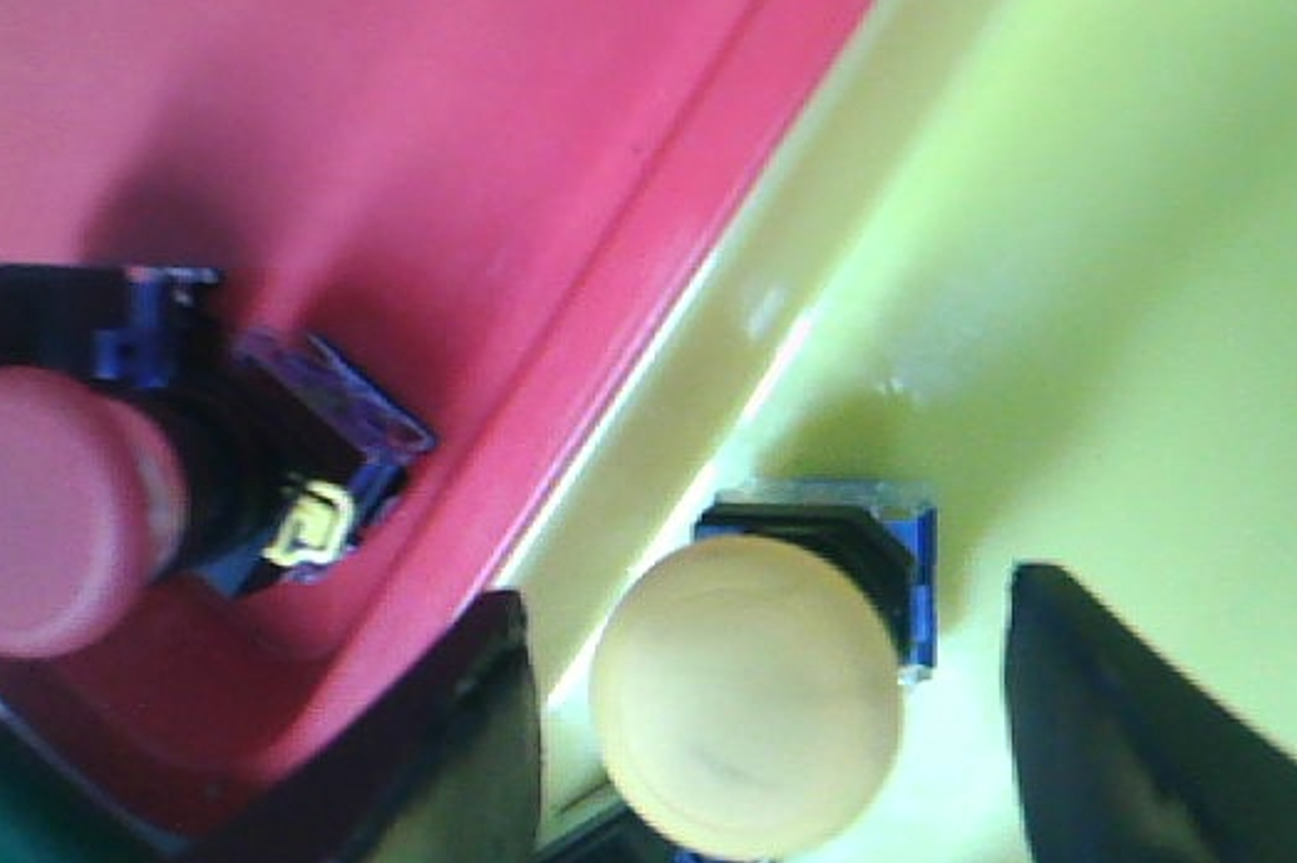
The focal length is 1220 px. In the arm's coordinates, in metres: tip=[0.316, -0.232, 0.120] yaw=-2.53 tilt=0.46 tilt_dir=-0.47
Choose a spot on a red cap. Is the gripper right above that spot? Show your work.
Red cap: pixel (78, 484)
Where the gripper would land: (836, 624)
Error right in the picture ≈ -0.097 m
Error up in the picture ≈ 0.017 m
Picture right, in the arm's axes = (cos(yaw), sin(yaw)) = (cos(-2.53), sin(-2.53)) = (-0.819, -0.574)
Picture up, in the arm's axes = (-sin(yaw), cos(yaw)) = (0.574, -0.819)
Move = error right × picture right + error up × picture up = -0.097 × (-0.819, -0.574) + 0.017 × (0.574, -0.819) = (0.089, 0.042) m
New position = tip + move = (0.316, -0.232) + (0.089, 0.042) = (0.405, -0.190) m
Length of the move = √(0.089² + 0.042²) = 0.098 m
Lined up (within 0.02 m)? 0.098 ≥ 0.02, so no
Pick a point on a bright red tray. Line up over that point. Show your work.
Bright red tray: pixel (435, 55)
Where the gripper would land: (836, 624)
Error right in the picture ≈ -0.084 m
Error up in the picture ≈ 0.091 m
Picture right, in the arm's axes = (cos(yaw), sin(yaw)) = (cos(-2.53), sin(-2.53)) = (-0.819, -0.574)
Picture up, in the arm's axes = (-sin(yaw), cos(yaw)) = (0.574, -0.819)
Move = error right × picture right + error up × picture up = -0.084 × (-0.819, -0.574) + 0.091 × (0.574, -0.819) = (0.121, -0.026) m
New position = tip + move = (0.316, -0.232) + (0.121, -0.026) = (0.437, -0.258) m
Length of the move = √(0.121² + (-0.026)²) = 0.124 m
Lined up already (within 0.02 m)? 0.124 ≥ 0.02, so no
